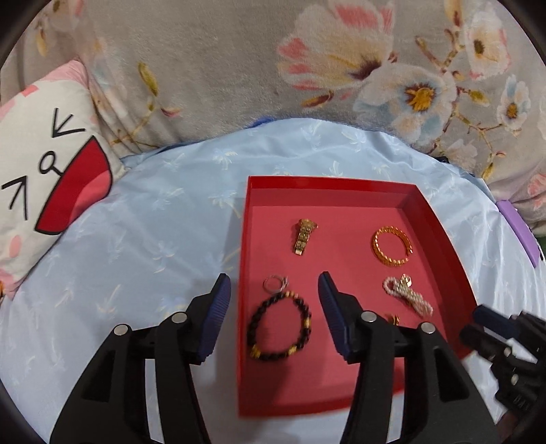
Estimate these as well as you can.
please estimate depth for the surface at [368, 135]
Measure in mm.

330mm.

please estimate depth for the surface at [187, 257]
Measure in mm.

219mm.

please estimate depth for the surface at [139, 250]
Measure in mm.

217mm.

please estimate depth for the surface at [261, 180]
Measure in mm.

248mm.

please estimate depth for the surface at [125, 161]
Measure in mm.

342mm.

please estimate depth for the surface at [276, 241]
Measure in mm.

240mm.

